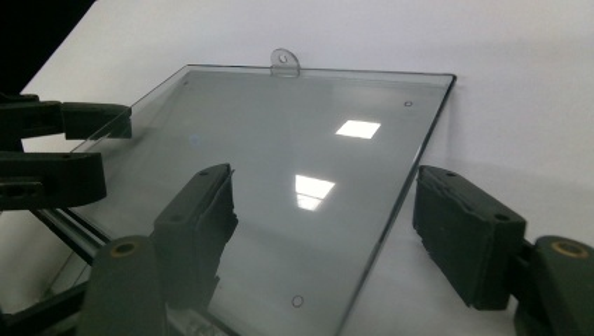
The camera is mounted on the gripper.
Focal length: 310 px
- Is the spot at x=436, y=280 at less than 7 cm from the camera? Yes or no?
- No.
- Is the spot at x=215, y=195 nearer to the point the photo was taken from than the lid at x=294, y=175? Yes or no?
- Yes.
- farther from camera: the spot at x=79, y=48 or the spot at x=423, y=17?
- The spot at x=79, y=48.
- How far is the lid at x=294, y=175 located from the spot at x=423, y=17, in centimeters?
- 10.3 cm.
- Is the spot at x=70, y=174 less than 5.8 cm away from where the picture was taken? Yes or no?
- No.
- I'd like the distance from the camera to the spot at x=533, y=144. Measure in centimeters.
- 10.5 cm.
